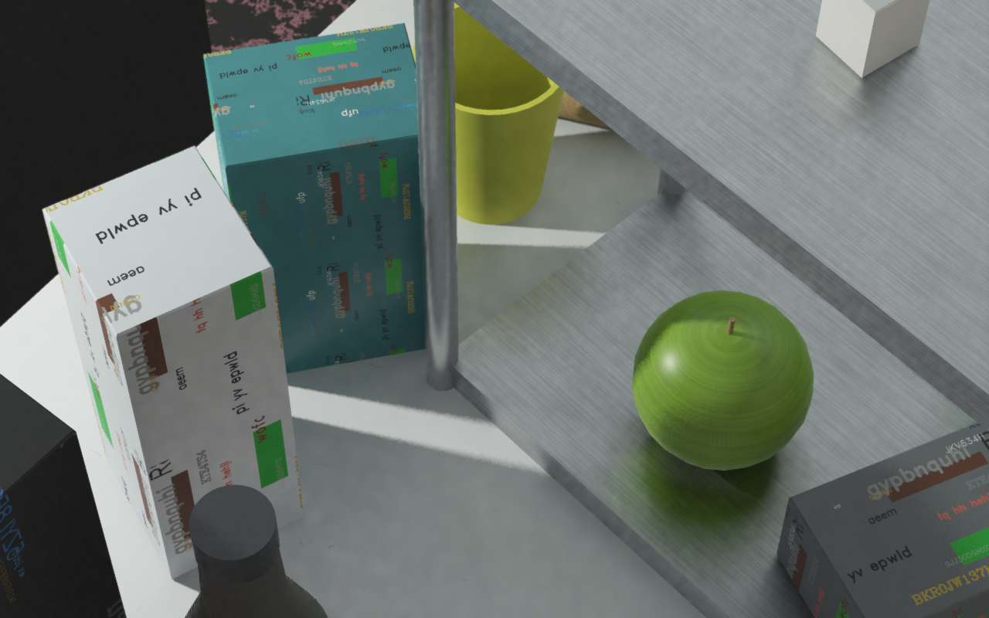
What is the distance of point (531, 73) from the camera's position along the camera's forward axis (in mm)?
1121

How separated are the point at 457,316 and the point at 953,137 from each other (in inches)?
12.11

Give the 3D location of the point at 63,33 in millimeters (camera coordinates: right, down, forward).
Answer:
(-298, -190, 1553)

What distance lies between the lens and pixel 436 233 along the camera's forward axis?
0.982 metres

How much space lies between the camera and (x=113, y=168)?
1697 millimetres

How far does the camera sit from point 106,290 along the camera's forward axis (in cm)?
87.7

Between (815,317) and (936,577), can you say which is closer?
(936,577)

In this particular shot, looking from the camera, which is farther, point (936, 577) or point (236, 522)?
point (936, 577)

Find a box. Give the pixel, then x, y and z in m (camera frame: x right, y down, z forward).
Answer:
(178, 345), at (-0.125, 0.015, 0.890)

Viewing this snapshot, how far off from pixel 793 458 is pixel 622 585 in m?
0.100

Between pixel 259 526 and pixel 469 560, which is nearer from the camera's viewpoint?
pixel 259 526

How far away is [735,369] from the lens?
38.66 inches

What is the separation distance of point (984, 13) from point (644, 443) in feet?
0.965

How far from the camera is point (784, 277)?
1102 mm

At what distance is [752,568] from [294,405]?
234mm

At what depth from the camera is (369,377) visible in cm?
108.7

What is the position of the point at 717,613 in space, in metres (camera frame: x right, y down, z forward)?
(0.099, 0.136, 1.001)

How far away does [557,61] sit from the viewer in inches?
32.56
